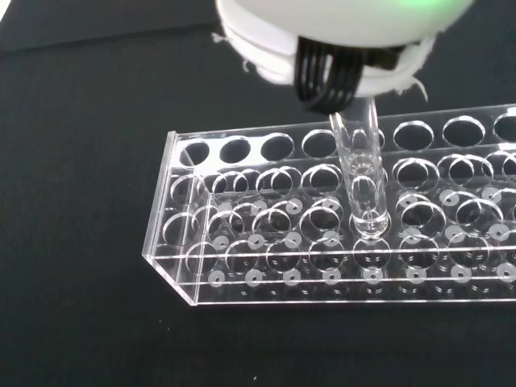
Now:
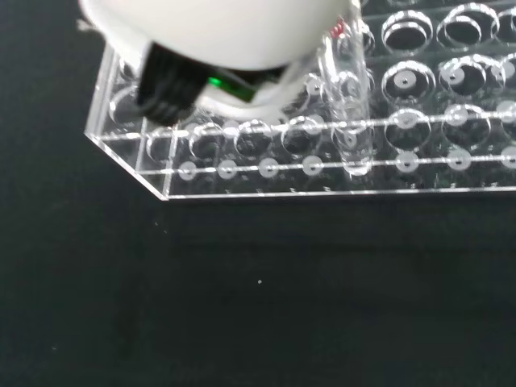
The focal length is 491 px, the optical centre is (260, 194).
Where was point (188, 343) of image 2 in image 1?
out of view
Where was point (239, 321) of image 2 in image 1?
out of view
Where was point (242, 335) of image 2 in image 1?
out of view
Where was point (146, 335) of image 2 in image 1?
out of view
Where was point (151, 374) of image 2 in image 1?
out of view
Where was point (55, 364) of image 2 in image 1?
out of view
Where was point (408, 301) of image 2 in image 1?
out of view
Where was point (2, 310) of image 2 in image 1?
out of view
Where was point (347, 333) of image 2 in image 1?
out of view
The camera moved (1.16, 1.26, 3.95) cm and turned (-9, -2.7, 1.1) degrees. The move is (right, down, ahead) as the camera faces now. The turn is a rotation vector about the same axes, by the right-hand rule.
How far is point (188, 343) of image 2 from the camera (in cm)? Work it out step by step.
Same point in image 1: out of view, so can't triangulate
Depth by eye ~ 24.4 cm
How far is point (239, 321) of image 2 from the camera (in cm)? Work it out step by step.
Same point in image 1: out of view, so can't triangulate
Depth by eye ~ 24.2 cm
